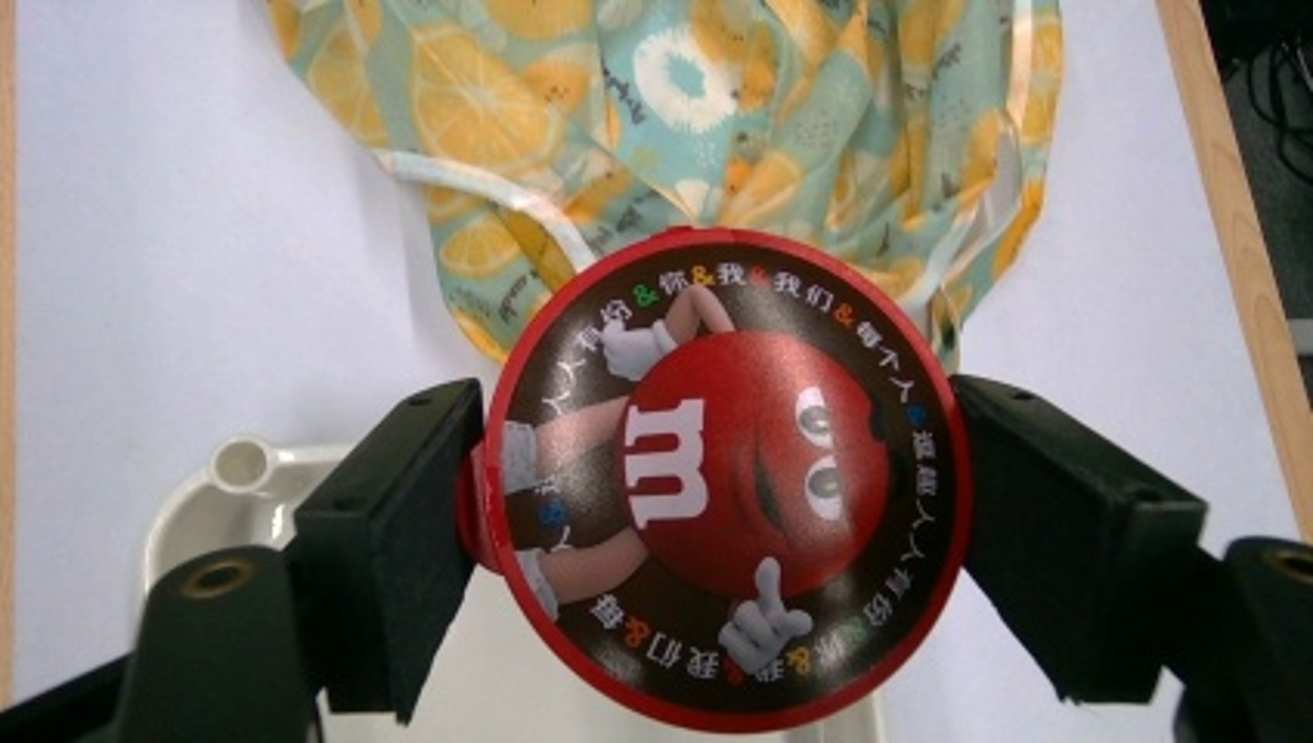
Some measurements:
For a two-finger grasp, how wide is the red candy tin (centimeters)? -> 6.2 centimeters
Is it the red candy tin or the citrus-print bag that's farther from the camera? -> The citrus-print bag
